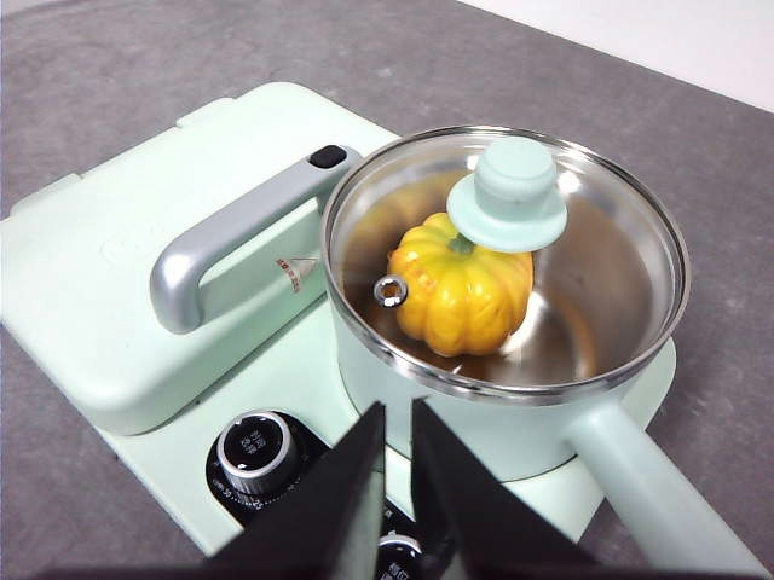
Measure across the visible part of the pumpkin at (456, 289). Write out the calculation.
True size ≈ 7.9 cm
Edge pixels: (388, 257), (521, 321)
Size in pixels = √((521 − 388)² + (321 − 257)²) = 148 px
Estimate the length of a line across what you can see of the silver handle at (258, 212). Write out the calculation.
True size ≈ 12.6 cm
Edge pixels: (156, 312), (327, 146)
Size in pixels = √((327 − 156)² + (312 − 146)²) = 238 px
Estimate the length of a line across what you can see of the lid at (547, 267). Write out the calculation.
True size ≈ 15.3 cm
Edge pixels: (323, 249), (687, 279)
Size in pixels = √((687 − 323)² + (279 − 249)²) = 365 px
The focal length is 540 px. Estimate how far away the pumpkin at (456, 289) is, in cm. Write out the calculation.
Distance = focal length × true size ÷ size in pixels = 540 × 7.9 ÷ 148 = 28.8 cm
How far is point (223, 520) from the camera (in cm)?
24.9
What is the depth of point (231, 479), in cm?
24.6
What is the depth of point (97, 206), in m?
0.331
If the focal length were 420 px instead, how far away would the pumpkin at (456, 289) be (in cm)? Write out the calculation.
Distance = focal length × true size ÷ size in pixels = 420 × 7.9 ÷ 148 = 22.4 cm
